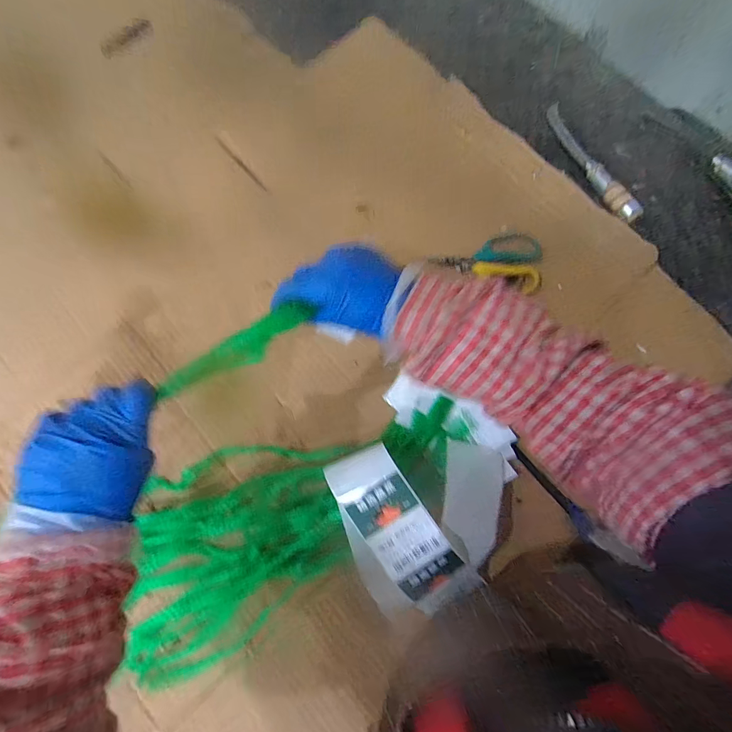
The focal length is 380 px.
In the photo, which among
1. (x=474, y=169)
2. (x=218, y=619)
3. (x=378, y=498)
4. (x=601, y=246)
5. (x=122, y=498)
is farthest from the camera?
(x=474, y=169)

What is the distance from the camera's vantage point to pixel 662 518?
22.6cm

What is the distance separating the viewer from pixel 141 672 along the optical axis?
38.3 cm

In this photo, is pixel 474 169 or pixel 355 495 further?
pixel 474 169

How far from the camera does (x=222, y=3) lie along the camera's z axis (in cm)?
59.0

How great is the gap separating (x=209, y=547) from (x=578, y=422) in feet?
1.239

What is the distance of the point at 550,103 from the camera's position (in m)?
0.538

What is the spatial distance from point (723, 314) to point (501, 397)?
1.356 ft

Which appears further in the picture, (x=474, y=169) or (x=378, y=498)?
(x=474, y=169)

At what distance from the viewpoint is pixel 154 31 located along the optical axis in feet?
1.927

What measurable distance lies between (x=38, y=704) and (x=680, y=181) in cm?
77.7

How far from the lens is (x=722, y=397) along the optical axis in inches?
9.25

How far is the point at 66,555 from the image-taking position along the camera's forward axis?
224 mm

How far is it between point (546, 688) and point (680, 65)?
730 mm

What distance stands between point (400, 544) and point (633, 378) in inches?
9.16

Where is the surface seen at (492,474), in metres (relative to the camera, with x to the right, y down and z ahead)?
(0.134, 0.115, 0.403)

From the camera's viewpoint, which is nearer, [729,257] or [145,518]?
[145,518]

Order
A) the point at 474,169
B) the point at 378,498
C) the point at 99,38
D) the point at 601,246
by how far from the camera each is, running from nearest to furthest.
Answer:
1. the point at 378,498
2. the point at 601,246
3. the point at 474,169
4. the point at 99,38

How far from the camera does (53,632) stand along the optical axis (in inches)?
8.05

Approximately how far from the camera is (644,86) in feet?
1.808

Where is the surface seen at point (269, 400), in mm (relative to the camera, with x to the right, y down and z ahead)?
(-113, 40, 444)

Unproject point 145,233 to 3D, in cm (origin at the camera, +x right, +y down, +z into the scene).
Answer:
(-28.2, -17.0, 48.7)

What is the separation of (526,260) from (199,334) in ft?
1.369
